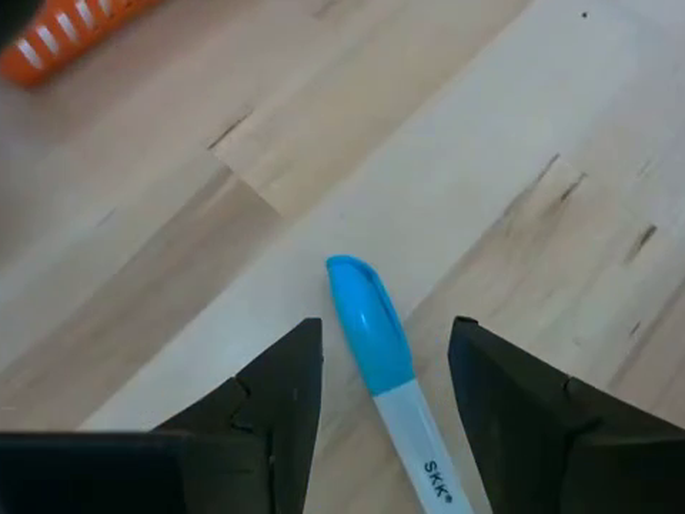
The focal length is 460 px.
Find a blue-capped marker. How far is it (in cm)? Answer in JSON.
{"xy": [367, 314], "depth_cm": 12.2}
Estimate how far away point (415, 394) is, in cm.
12.0
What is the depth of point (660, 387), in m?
0.129
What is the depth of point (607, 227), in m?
0.144
